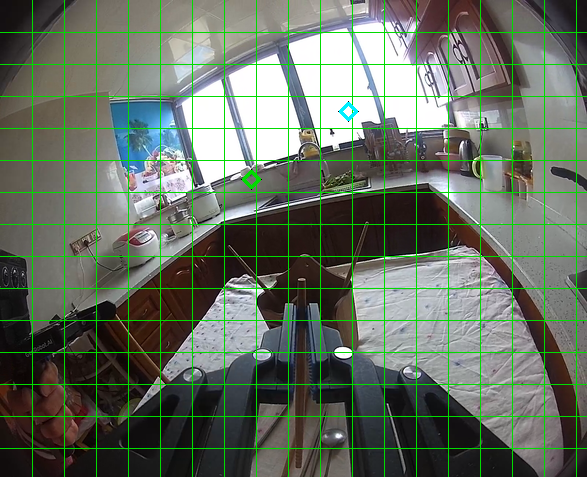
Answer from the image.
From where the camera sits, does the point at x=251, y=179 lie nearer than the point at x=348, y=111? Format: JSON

{"value": false}

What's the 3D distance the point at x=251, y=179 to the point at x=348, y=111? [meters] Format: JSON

{"value_m": 1.08}

